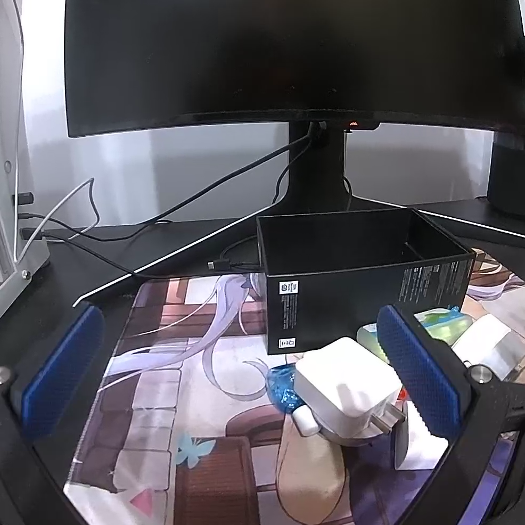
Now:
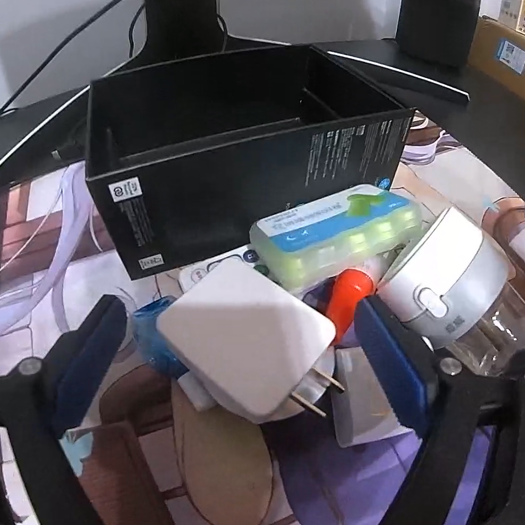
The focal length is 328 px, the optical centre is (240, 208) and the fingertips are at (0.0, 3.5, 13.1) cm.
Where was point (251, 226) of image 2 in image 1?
[359, 328]
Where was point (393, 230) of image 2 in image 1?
[450, 331]
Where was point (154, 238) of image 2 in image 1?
[295, 325]
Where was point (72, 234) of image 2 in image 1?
[224, 319]
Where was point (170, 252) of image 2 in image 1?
[301, 338]
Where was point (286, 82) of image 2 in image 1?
[393, 235]
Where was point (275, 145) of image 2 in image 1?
[380, 274]
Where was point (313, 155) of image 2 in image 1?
[404, 284]
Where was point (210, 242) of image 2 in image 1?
[328, 336]
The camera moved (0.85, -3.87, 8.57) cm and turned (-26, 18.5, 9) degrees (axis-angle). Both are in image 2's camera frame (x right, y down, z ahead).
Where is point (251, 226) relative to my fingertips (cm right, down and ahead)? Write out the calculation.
Match in image 1: (359, 328)
Lens distortion: too large to triangulate
Depth ≈ 17.2 cm
Right of the camera = (x - centre x) * depth / focal length = (251 - 240) * 17.2 / 328 = 0.6 cm
Down from the camera = (y - centre y) * depth / focal length = (226 - 208) * 17.2 / 328 = 0.9 cm
Offset = (right, down, depth) - fingertips = (0.6, 0.9, 17.2) - (0.0, 3.5, 13.1) = (0.6, -2.6, 4.1) cm
If I closed now, would that point be between the fingertips? no
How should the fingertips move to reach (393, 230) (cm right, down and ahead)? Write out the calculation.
Match in image 1: (450, 331)
Lens distortion: too large to triangulate
Depth ≈ 14.3 cm
Right of the camera ≈ 7.2 cm
Down from the camera ≈ 1.1 cm
Offset = (right, down, depth) - fingertips = (7.2, 1.1, 14.3) - (0.0, 3.5, 13.1) = (7.2, -2.4, 1.2) cm
If I closed now, would that point be between the fingertips? no
